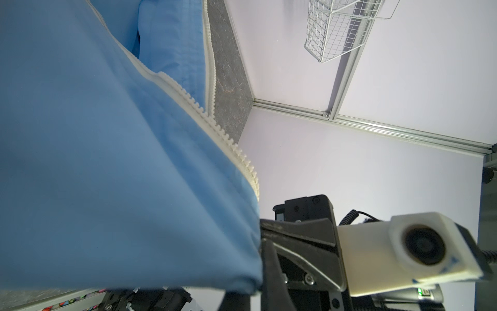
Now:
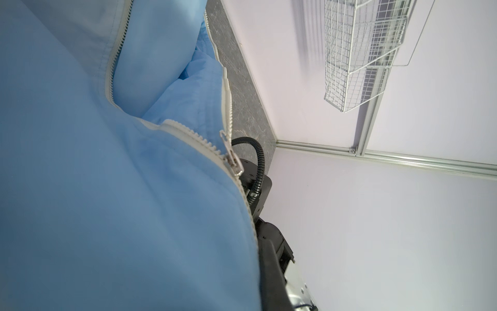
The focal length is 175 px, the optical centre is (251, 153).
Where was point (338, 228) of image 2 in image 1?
[303, 185]
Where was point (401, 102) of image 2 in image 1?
[377, 63]
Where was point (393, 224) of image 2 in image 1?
[351, 183]
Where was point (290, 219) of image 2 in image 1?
[261, 176]
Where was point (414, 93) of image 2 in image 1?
[390, 54]
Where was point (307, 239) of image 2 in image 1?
[274, 194]
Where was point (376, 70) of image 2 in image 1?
[359, 21]
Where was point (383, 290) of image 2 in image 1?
hidden
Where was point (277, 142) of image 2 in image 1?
[254, 101]
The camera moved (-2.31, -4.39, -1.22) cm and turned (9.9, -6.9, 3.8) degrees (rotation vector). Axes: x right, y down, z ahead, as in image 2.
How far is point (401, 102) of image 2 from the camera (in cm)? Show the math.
Match in image 1: (377, 63)
Lens distortion: small, but non-square pixels can throw off triangulation
Depth by eye ~ 52.7 cm
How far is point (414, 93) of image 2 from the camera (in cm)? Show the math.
Match in image 1: (390, 54)
Lens distortion: small, but non-square pixels can throw off triangulation
Depth by eye ~ 49.2 cm
